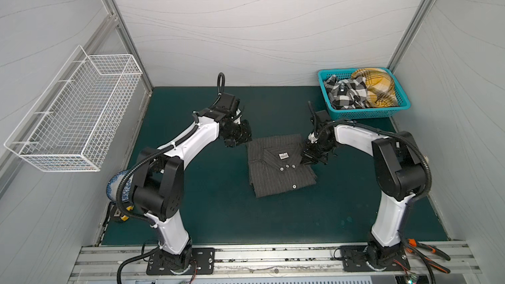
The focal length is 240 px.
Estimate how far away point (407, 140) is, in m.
0.52
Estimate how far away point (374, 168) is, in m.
0.57
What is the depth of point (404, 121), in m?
1.05
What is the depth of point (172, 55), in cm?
112.9
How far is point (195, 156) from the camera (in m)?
0.58
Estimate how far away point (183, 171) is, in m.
0.49
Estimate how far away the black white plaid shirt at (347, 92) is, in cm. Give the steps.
Opposite edges: (327, 92), (367, 92)
Real size: about 18.4 cm
Size in the image = 367 - 327 = 40 px
Depth = focal length * real size / size in the image = 240 * 18.4 / 40 = 110.4 cm
